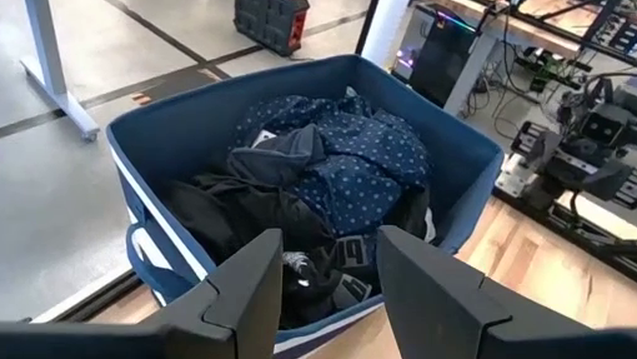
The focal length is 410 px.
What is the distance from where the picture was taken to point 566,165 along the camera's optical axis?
638 mm

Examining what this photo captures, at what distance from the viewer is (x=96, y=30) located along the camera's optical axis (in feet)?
8.809

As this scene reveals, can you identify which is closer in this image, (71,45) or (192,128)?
(192,128)

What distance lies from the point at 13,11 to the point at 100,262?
7.232ft

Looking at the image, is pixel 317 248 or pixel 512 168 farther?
pixel 512 168

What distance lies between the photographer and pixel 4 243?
142.1 cm

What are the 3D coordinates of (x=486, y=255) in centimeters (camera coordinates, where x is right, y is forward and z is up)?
(30.1, 75.2, -13.7)

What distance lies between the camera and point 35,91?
2.063m

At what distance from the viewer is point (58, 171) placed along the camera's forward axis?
5.642ft

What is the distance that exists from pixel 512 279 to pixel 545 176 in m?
0.226

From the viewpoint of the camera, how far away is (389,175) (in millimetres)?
484

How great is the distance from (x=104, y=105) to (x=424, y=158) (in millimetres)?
2126

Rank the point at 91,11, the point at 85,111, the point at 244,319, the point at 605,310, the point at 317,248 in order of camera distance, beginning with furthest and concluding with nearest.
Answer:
the point at 91,11
the point at 85,111
the point at 605,310
the point at 317,248
the point at 244,319

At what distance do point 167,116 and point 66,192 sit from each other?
151.9cm

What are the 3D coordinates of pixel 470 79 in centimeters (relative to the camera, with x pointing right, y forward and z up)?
(94.7, 259.9, 63.0)

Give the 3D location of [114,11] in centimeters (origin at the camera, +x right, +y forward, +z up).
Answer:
(-155.7, 293.7, 127.7)

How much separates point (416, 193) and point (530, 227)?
0.472 meters

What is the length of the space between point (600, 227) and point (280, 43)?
2.539m

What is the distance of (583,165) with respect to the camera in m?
0.626

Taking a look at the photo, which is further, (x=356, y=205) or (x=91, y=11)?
(x=91, y=11)

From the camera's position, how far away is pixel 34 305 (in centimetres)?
129.7

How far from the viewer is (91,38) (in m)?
2.605

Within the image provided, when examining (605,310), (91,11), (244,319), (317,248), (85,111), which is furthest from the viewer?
(91,11)
